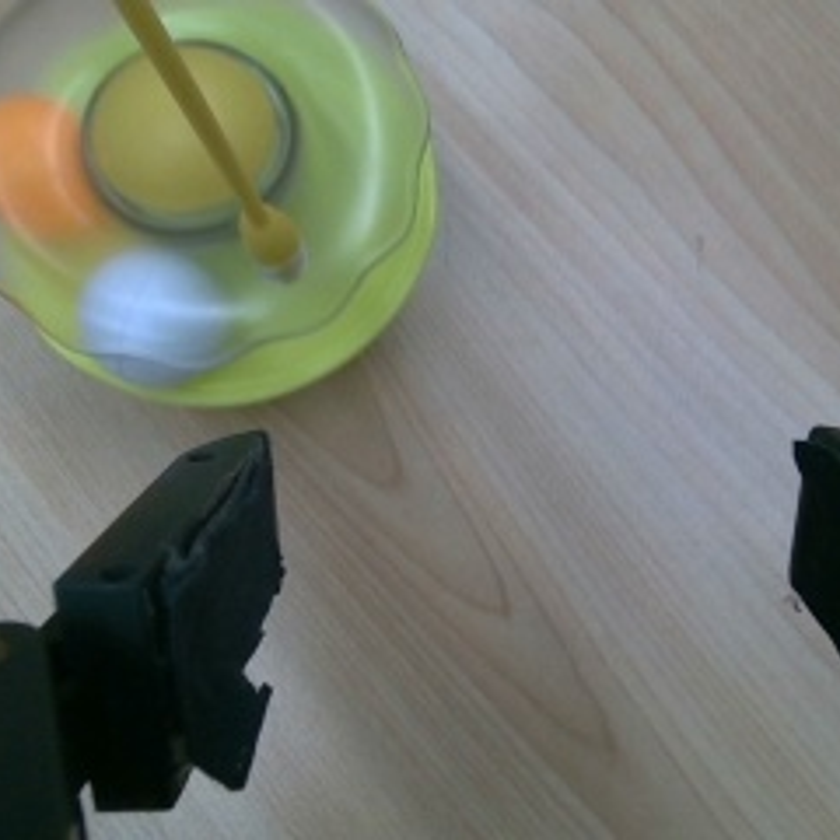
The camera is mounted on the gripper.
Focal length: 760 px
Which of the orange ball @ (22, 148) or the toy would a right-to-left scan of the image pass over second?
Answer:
the orange ball
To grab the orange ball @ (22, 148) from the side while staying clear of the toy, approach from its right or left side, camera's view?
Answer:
left
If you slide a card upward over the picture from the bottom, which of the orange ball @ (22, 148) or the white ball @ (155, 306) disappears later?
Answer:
the orange ball
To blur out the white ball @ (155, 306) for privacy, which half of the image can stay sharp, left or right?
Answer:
right
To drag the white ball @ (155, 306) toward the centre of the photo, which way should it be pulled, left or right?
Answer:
right
